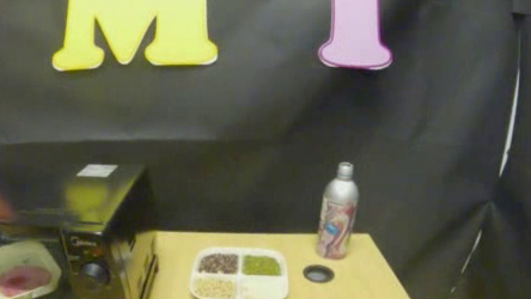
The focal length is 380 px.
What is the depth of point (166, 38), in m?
0.69
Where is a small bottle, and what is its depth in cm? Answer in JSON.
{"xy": [339, 200], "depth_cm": 63.9}
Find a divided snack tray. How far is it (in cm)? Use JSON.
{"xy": [232, 278], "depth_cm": 60.5}
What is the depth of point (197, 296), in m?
0.56
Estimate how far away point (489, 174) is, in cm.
79.6
